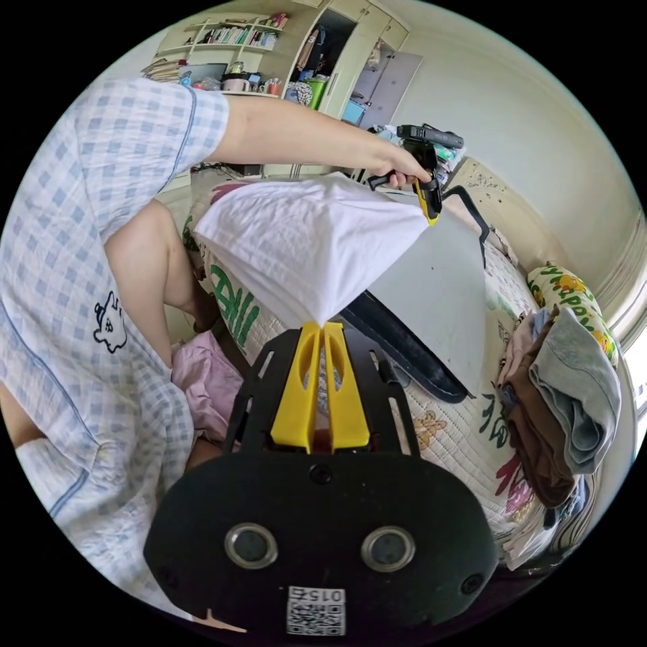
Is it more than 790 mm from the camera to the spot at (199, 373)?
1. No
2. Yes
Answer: 1. No
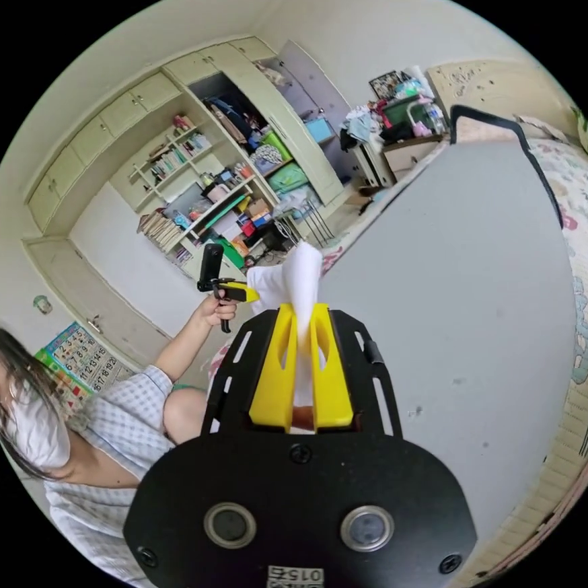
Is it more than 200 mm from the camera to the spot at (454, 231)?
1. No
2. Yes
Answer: 2. Yes
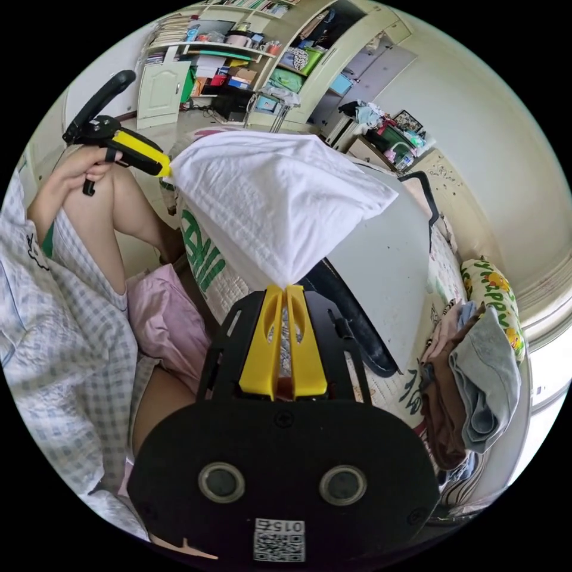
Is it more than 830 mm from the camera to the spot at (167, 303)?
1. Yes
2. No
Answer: 2. No
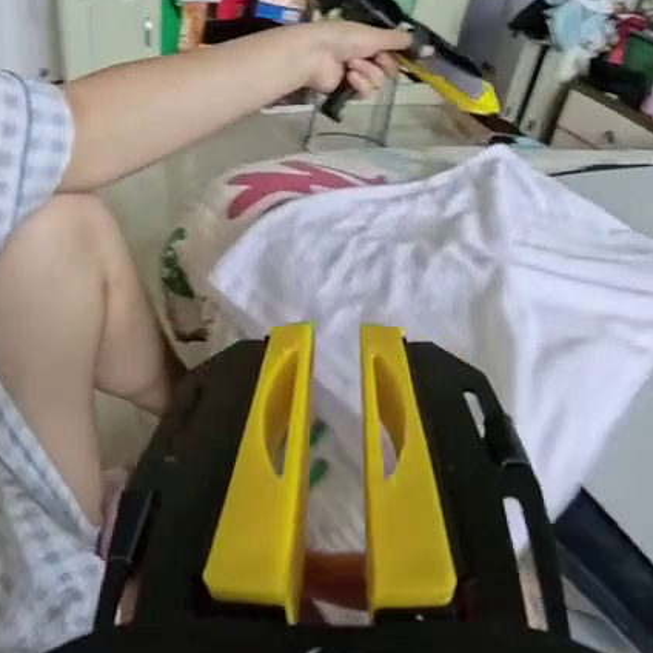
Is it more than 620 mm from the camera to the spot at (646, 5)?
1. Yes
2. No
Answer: 1. Yes
